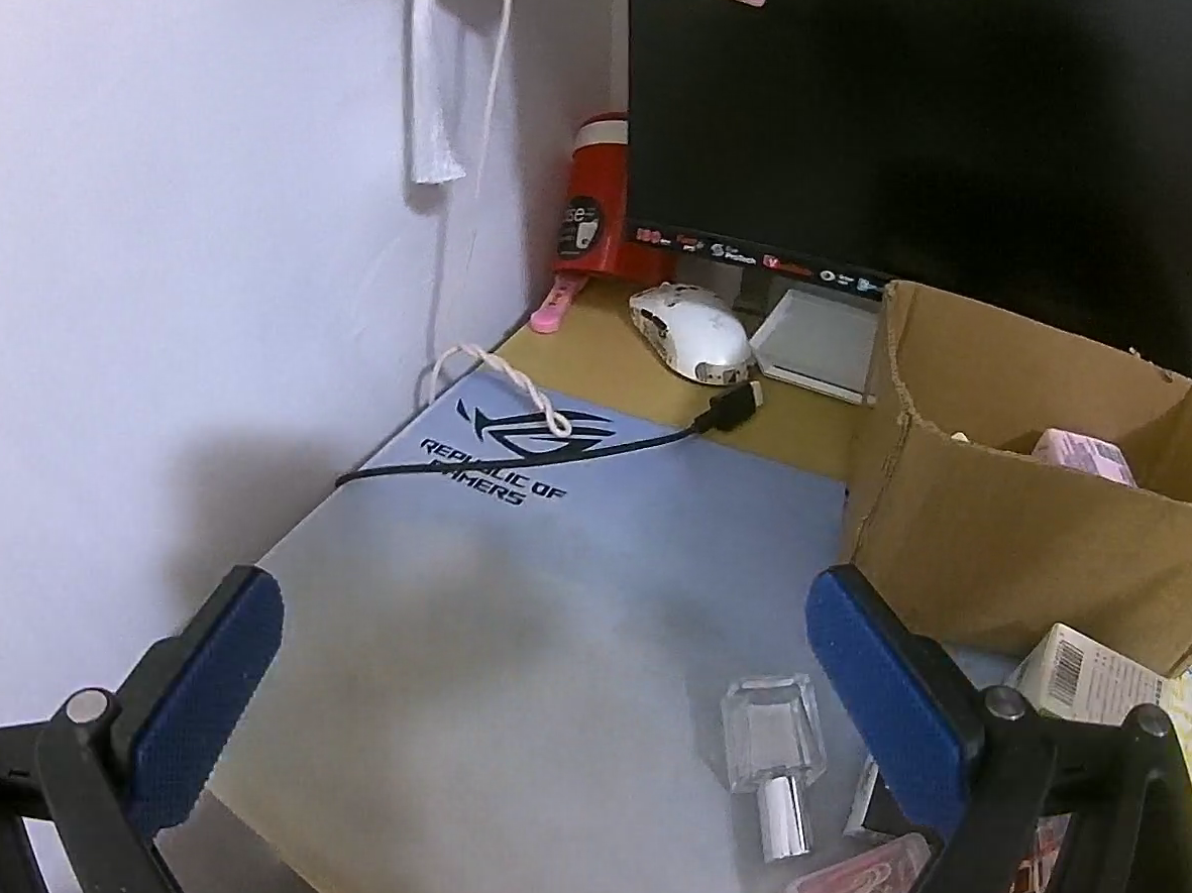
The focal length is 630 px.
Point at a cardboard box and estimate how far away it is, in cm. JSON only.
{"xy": [1030, 536], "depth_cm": 17.9}
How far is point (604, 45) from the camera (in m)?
0.524
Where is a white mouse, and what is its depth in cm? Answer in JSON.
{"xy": [690, 333], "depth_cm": 40.7}
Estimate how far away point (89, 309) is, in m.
0.205
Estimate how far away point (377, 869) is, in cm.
16.4
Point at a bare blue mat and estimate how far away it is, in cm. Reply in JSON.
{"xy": [513, 595], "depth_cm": 26.8}
